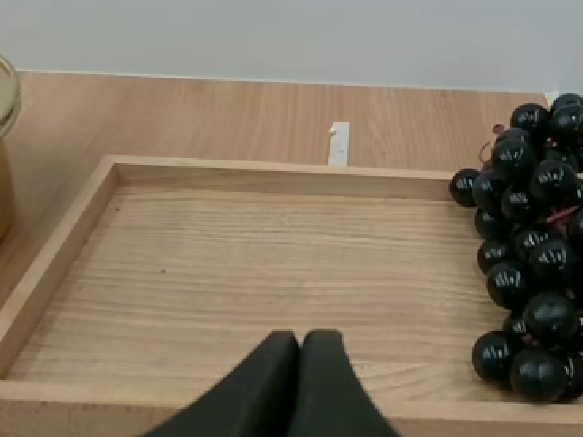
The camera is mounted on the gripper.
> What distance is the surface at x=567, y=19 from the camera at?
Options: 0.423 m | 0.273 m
0.423 m
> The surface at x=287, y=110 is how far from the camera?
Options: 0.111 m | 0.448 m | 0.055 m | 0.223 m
0.448 m
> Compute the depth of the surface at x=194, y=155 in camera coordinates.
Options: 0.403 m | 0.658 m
0.403 m
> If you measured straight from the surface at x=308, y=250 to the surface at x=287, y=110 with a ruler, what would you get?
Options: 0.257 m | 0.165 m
0.165 m
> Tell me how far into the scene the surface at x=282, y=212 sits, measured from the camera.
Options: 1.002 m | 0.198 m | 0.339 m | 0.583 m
0.339 m
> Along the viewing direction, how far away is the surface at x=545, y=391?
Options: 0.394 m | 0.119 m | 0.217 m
0.217 m
